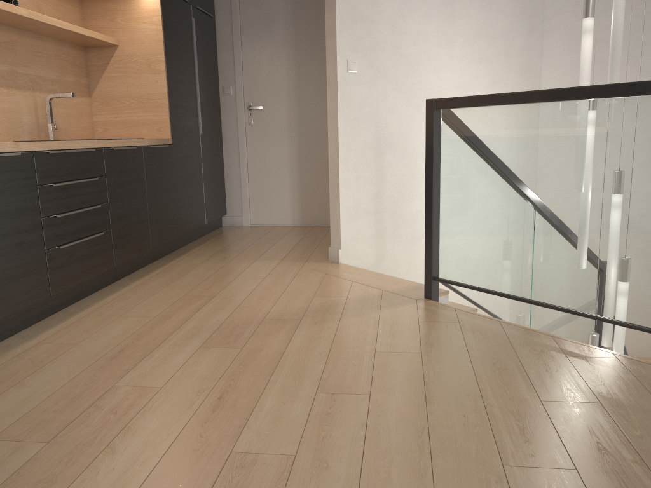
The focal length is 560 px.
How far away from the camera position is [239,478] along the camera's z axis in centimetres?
142

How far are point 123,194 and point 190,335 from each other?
1349 millimetres

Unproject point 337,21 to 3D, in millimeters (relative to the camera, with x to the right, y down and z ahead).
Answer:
(77, -1372, 3481)

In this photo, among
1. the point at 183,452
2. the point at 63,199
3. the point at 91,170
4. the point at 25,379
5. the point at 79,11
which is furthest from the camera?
the point at 79,11

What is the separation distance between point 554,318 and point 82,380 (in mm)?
2897

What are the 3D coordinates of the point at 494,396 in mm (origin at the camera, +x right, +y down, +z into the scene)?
(547, 493, 1827)

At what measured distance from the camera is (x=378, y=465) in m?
1.46

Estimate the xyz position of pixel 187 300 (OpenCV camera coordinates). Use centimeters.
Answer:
(-73, 30, 299)

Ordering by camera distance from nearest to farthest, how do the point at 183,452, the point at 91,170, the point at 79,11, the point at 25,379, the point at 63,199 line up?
the point at 183,452 → the point at 25,379 → the point at 63,199 → the point at 91,170 → the point at 79,11

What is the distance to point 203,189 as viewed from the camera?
189 inches

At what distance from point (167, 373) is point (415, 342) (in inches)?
38.6

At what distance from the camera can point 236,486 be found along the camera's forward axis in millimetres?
1390

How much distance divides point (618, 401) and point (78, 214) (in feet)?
8.49

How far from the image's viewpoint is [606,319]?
7.16 feet

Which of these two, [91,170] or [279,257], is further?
[279,257]

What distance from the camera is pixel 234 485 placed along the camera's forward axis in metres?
1.40

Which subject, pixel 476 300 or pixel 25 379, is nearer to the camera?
pixel 25 379

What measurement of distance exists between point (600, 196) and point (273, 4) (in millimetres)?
3800

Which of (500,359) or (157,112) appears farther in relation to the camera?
(157,112)

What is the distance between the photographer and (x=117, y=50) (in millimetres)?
4056

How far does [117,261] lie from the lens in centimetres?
336

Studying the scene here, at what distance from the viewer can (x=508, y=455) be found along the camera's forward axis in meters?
1.49

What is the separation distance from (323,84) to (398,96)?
55.3 inches
